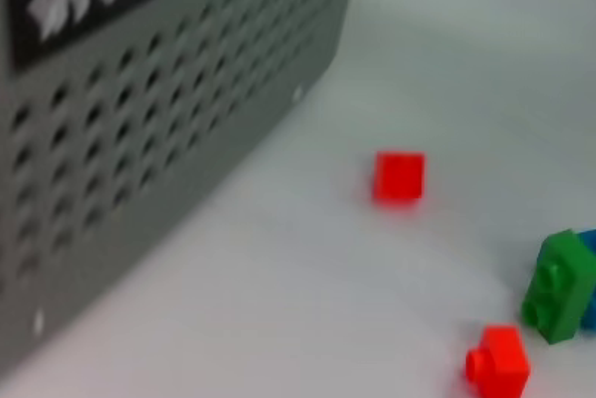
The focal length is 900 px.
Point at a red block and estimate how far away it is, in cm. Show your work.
Position in the image: (499, 364)
Edges: (466, 366), (528, 366)
Apparent span = 528 - 466 = 62 px
Physical span ≈ 1.8 cm
Distance from the camera = focal length * physical span / apparent span = 900 * 1.8 / 62 = 26.1 cm
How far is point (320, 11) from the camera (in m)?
0.311
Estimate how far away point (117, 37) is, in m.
0.202
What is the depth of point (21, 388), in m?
0.228
